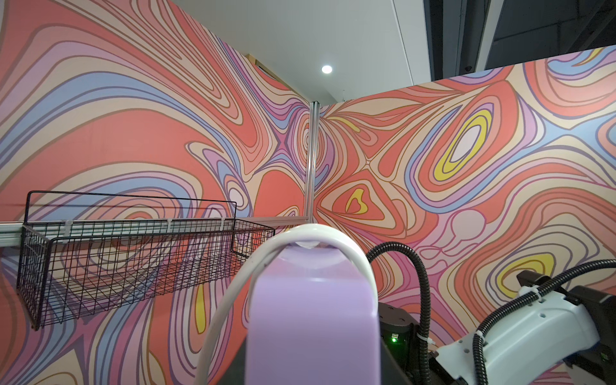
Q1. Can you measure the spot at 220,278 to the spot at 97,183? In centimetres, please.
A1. Roughly 35 centimetres in a straight line.

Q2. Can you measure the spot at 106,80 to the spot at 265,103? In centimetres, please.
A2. Roughly 44 centimetres in a straight line.

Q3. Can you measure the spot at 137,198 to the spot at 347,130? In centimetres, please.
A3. Roughly 75 centimetres in a straight line.

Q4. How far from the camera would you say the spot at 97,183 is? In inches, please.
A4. The camera is 16 inches from the spot at 97,183.

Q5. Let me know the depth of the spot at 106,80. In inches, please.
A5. Maybe 16 inches.

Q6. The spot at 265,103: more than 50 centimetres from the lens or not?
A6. Yep

